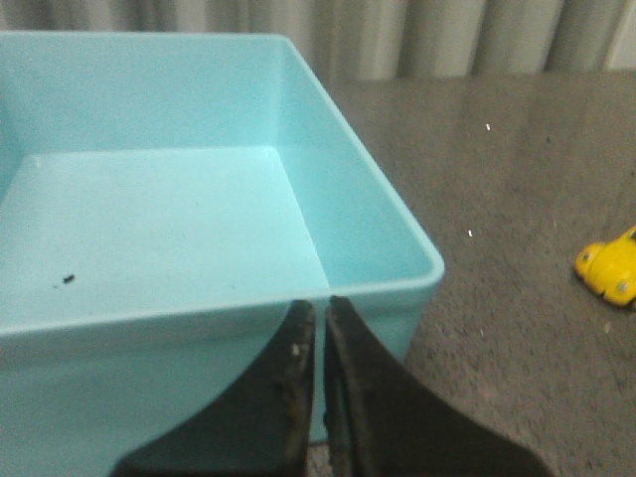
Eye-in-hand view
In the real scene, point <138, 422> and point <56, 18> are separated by 49.6 centimeters, point to point.
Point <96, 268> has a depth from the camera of 31.1 centimeters.
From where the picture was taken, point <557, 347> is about 30.0 centimeters away.
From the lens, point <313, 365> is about 8.9 centimeters away.
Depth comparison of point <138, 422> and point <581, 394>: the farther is point <581, 394>.
